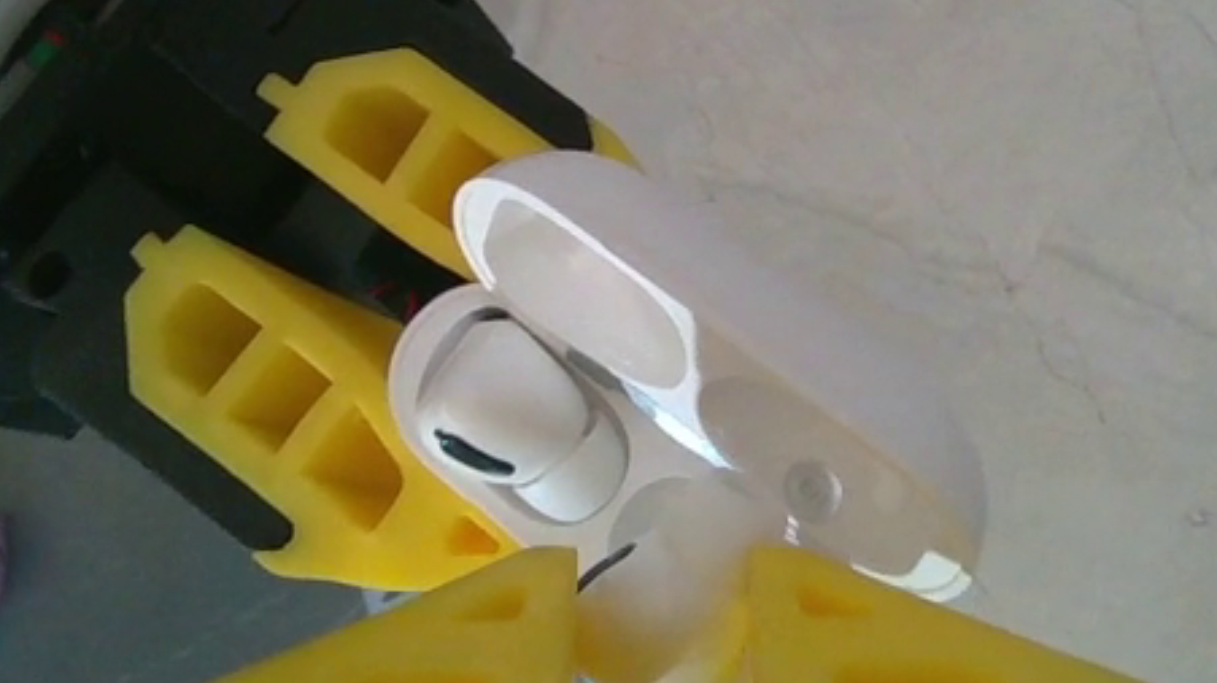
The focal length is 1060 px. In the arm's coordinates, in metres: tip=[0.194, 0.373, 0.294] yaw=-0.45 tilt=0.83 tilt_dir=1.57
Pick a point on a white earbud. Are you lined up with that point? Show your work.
White earbud: pixel (505, 411)
Spot straight below the gripper: (663, 606)
Gap right in the image ≈ -0.018 m
Gap up in the image ≈ 0.018 m
Image right, in the arm's axes = (cos(yaw), sin(yaw)) = (cos(-0.45), sin(-0.45)) = (0.900, -0.435)
Image up, in the arm's axes = (-sin(yaw), cos(yaw)) = (0.435, 0.900)
Move = gap right × image right + gap up × image up = -0.018 × (0.900, -0.435) + 0.018 × (0.435, 0.900) = (-0.008, 0.024) m
New position = tip + move = (0.194, 0.373) + (-0.008, 0.024) = (0.186, 0.397) m
Length of the move = √((-0.008)² + 0.024²) = 0.025 m
Lined up (within 0.02 m)? 0.025 ≥ 0.02, so no
